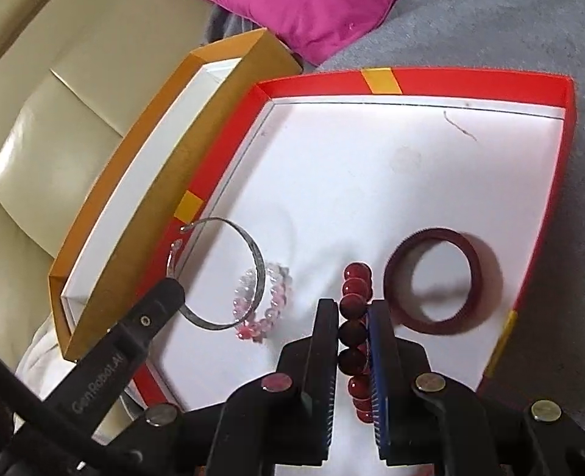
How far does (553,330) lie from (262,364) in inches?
6.06

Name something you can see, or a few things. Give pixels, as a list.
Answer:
- red bead bracelet (355, 334)
- dark red bangle (433, 288)

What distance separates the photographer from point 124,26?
0.48 metres

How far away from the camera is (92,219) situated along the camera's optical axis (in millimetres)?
443

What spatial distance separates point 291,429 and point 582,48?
261 mm

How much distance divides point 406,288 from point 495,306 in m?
0.04

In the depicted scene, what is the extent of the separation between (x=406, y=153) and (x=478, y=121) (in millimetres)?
47

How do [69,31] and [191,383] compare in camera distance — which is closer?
[191,383]

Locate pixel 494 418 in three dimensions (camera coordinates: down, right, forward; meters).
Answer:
(0.041, 0.042, 0.066)

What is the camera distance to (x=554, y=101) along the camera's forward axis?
0.473 feet

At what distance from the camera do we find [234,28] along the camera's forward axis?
0.46 meters

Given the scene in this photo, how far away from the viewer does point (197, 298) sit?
0.930 ft

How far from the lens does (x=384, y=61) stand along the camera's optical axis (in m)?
0.27

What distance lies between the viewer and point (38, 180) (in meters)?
0.49

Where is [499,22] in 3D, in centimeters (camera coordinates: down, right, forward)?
(-16.2, 15.1, 21.6)

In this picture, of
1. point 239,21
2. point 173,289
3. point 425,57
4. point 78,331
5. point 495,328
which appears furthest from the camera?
point 239,21

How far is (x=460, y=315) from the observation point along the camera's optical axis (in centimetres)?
14.5
